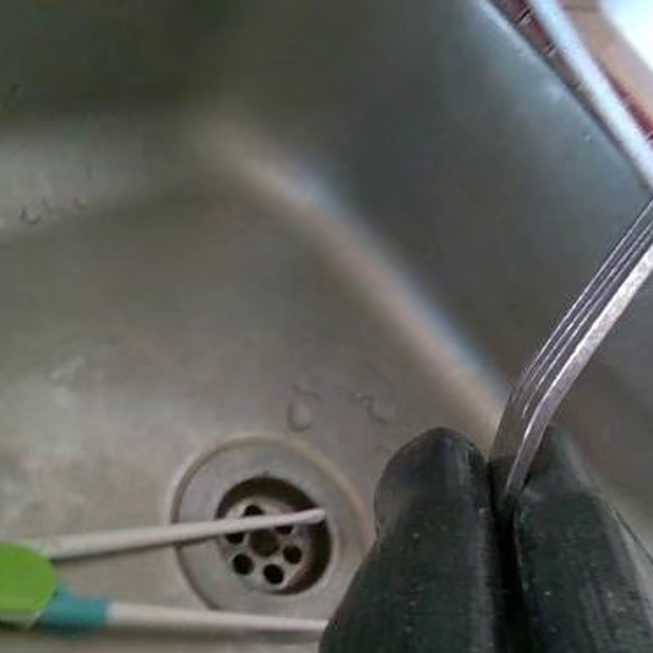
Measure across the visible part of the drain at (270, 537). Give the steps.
Real size ≈ 7.4 cm
Opposite edges: (264, 611), (278, 441)
Size in pixels = √((278 − 264)² + (611 − 441)²) = 171 px
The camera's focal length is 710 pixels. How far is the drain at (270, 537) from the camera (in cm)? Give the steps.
Depth = focal length × real size / size in pixels = 710 × 7.4 / 171 = 30.7 cm
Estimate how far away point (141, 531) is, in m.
0.257
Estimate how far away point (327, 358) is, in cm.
34.5
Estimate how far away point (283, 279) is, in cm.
35.0
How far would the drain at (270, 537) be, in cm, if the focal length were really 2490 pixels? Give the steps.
Depth = focal length × real size / size in pixels = 2490 × 7.4 / 171 = 107.8 cm
